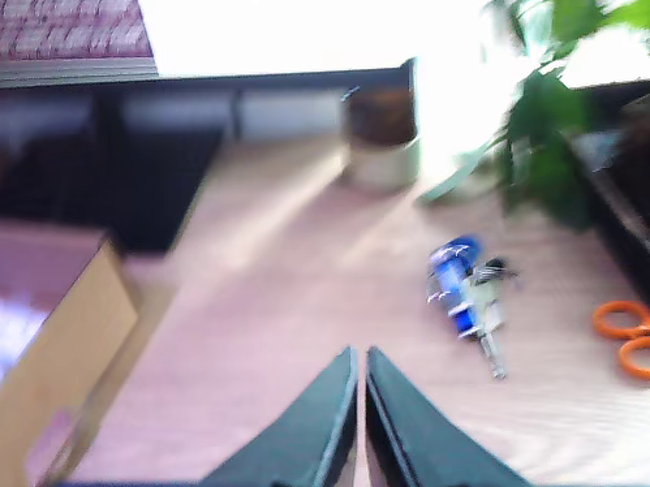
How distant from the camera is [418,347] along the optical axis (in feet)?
1.195

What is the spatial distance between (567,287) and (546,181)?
3.25 inches

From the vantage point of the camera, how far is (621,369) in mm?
334

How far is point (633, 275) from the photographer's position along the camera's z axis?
0.378 metres

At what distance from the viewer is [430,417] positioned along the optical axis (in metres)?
0.096

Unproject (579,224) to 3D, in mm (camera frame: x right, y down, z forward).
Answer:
(187, -14, 429)

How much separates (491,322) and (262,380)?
144 millimetres

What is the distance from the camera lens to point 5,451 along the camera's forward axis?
295 mm

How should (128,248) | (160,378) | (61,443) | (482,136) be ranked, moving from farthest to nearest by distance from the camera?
(482,136) > (128,248) > (160,378) > (61,443)

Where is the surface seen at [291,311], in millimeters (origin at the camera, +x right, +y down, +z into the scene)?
(-23, 46, 400)

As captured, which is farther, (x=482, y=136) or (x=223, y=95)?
(x=482, y=136)

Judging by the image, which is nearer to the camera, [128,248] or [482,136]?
[128,248]

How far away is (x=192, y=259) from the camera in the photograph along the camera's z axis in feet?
1.487

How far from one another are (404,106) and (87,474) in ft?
1.046

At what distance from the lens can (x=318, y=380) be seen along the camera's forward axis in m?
0.113

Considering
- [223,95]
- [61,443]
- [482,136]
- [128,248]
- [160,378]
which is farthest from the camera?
[482,136]

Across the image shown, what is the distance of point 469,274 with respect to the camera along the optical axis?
0.391 metres

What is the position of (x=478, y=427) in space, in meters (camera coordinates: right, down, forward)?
(0.083, 0.099, 0.317)

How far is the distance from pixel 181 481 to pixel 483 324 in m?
0.192

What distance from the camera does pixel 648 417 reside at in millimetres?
309

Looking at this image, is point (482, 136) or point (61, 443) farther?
point (482, 136)

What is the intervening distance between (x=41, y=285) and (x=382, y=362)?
0.358 metres

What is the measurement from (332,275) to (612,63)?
309 millimetres
